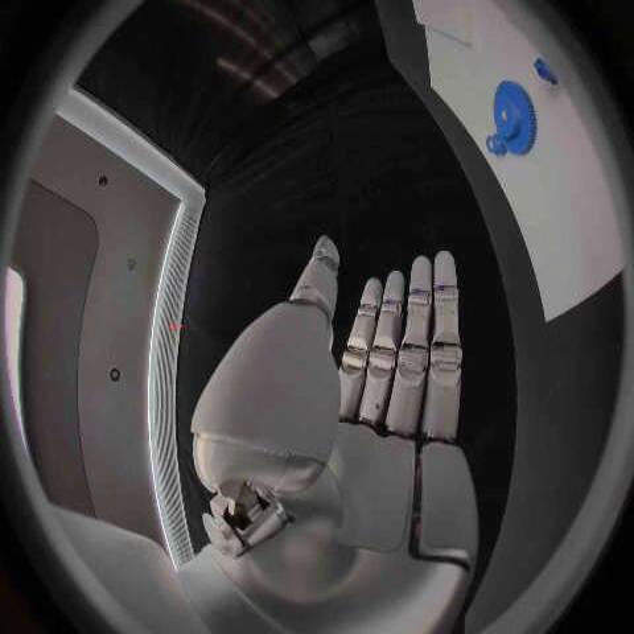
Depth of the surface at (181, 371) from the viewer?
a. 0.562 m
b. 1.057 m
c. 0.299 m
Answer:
b. 1.057 m
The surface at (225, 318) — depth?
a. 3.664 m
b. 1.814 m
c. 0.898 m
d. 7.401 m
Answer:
c. 0.898 m
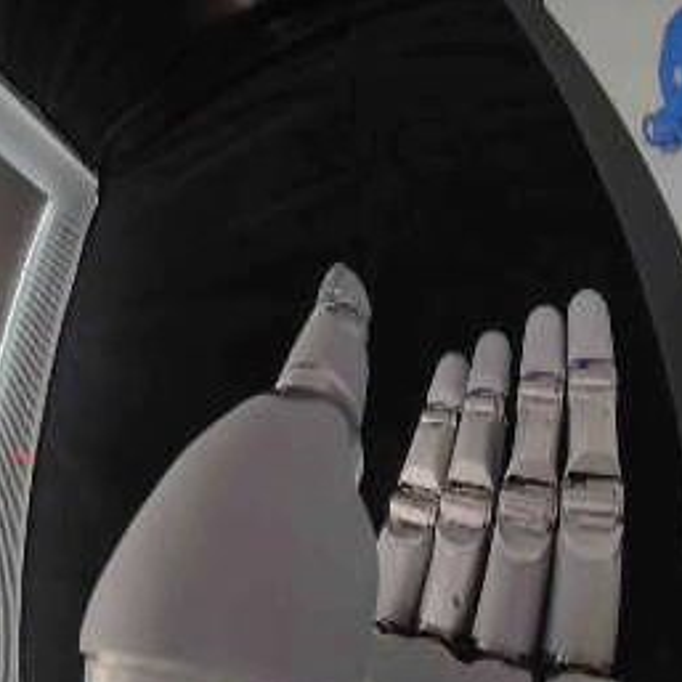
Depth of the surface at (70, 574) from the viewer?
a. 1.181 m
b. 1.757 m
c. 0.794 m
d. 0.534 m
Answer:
c. 0.794 m
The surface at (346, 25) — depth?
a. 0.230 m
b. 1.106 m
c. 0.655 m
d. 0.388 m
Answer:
b. 1.106 m
